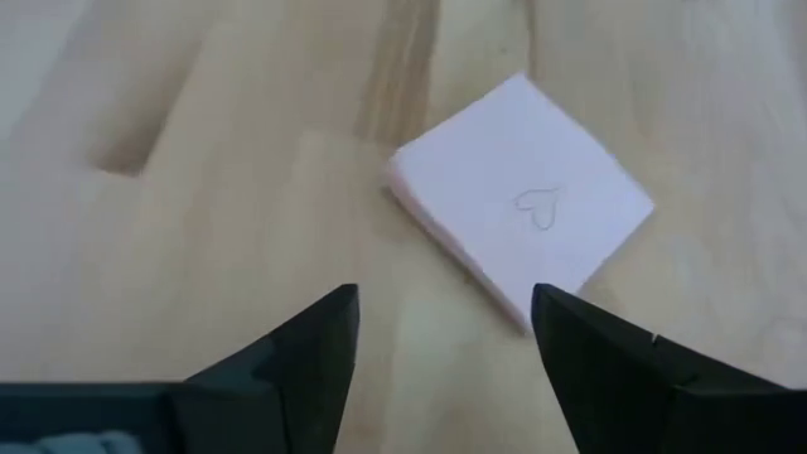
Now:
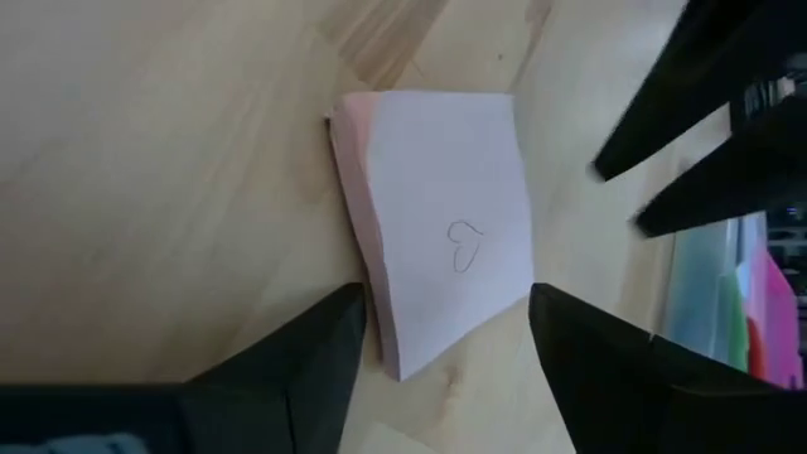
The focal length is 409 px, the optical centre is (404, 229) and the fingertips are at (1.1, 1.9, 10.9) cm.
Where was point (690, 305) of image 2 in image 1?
out of view
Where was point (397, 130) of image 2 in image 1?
[434, 165]
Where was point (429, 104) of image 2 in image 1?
[450, 131]
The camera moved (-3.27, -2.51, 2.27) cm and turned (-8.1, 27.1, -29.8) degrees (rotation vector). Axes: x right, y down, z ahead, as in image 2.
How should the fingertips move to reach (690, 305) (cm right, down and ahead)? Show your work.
In image 1: out of view, so can't triangulate
Depth by eye ≈ 27.1 cm
Right of the camera ≈ 19.1 cm
Down from the camera ≈ 5.1 cm
Offset = (right, down, depth) − fingertips = (19.1, 5.1, 27.1) − (1.1, 1.9, 10.9) = (18.0, 3.2, 16.2) cm
Between the fingers? no
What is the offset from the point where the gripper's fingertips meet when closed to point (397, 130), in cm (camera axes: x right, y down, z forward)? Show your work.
In image 1: (434, 165)
Lens distortion: small
Without the rotation = (434, 165) rotated by (8.1, -27.1, 29.8) degrees = (287, 73)
Disparity in x = 287 − 397 = -110 px
Pixels from centre = 287 − 404 = -117 px
Depth = (focal length × move right − pixels from centre × move ahead) ÷ disparity = (409 × (-3.27) − (-117) × 2.27) ÷ (-110) = (-1337.43 − (-265.59)) ÷ (-110) = -1071.84 ÷ (-110) = 9.7 cm
Right of the camera = (x − centre x) × depth ÷ focal length = (397 − 404) × 9.7 ÷ 409 = -0.2 cm
Down from the camera = (y − centre y) × depth ÷ focal length = (130 − 229) × 9.7 ÷ 409 = -2.3 cm
Offset = (right, down, depth) − fingertips = (-0.2, -2.3, 9.7) − (1.1, 1.9, 10.9) = (-1.3, -4.2, -1.2) cm
Between the fingers? no
